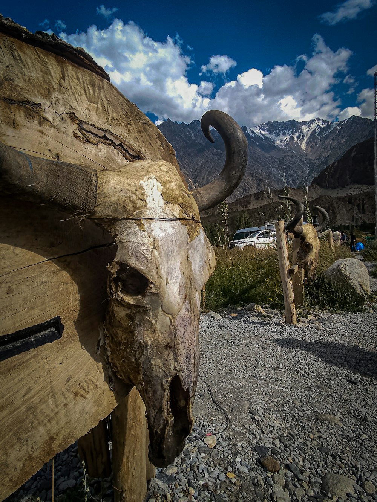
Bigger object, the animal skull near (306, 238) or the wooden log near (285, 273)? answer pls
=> The wooden log.
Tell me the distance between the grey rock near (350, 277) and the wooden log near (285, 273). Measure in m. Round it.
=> 1.1m.
